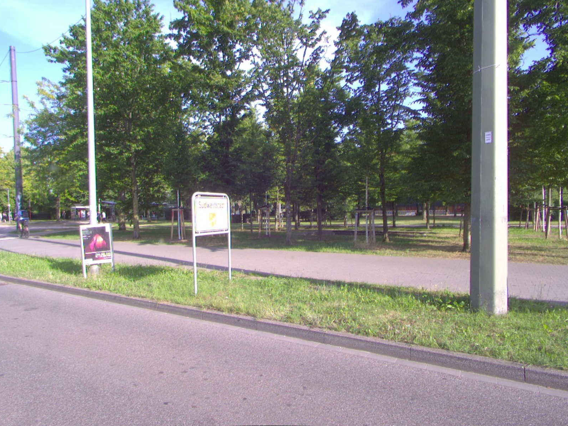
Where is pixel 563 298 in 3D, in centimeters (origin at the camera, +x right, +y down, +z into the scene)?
(423, 125, 545)

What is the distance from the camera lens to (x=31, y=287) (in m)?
7.72

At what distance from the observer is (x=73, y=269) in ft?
29.2

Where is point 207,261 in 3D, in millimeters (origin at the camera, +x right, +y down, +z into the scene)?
(-2131, 1304, 9601)

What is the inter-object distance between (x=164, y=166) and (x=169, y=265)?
11007mm

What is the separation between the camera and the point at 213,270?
7.96 meters

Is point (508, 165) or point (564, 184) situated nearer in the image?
point (508, 165)

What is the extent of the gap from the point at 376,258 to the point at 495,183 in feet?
16.0

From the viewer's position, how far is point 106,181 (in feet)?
56.7

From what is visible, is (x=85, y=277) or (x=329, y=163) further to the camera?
(x=329, y=163)

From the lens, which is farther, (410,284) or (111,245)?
(111,245)

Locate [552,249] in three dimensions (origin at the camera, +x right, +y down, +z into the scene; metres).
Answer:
(8.76, 1.14, 11.75)

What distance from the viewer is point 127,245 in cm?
1397

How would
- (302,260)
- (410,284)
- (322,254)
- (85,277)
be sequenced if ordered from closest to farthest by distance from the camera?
(410,284)
(85,277)
(302,260)
(322,254)

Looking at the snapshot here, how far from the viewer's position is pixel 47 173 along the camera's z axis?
21.5 m

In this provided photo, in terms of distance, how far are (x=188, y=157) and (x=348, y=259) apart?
1014 cm

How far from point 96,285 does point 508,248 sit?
7143mm

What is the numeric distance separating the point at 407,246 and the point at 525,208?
4.01m

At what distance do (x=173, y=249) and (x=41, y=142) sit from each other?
14.4 meters

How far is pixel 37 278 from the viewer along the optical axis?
798 cm

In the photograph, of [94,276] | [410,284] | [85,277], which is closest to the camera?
[410,284]

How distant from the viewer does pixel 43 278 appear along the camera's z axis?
796 cm

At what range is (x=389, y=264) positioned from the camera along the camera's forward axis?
8.48 m
